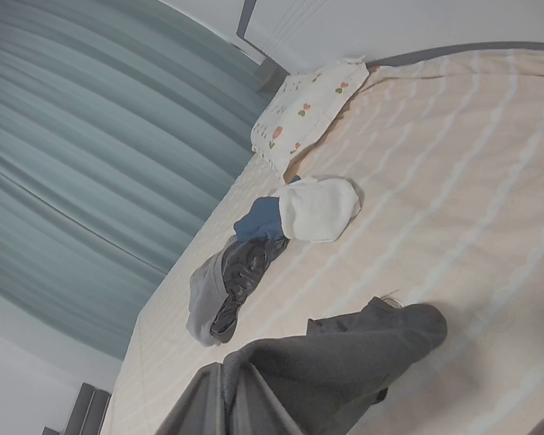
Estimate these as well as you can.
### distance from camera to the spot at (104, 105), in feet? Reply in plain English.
Roughly 4.0 feet.

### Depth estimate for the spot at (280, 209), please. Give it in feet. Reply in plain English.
It's about 1.4 feet away.

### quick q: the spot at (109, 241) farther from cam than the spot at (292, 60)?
Yes.

